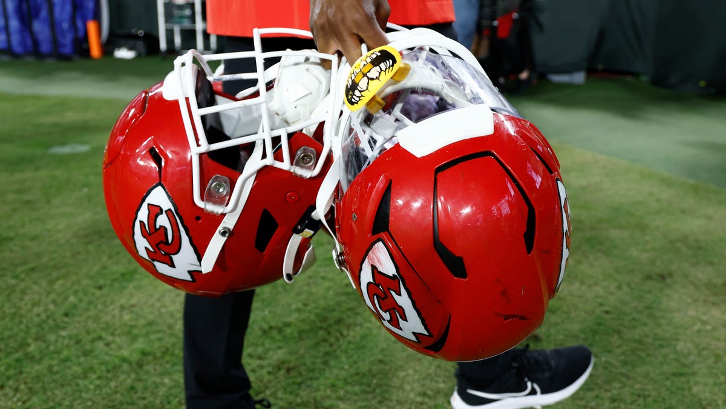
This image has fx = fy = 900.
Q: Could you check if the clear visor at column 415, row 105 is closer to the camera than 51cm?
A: No.
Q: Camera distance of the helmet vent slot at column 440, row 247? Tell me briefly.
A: Maybe 88.0cm.
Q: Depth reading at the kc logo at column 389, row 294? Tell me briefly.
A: 92.3cm or so.
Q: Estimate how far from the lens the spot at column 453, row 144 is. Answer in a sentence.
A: It's roughly 89.6cm from the lens.
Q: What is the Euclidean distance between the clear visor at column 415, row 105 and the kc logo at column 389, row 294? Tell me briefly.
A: Somewhere around 21.5cm.
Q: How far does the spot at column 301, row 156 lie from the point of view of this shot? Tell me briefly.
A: 103.4cm.
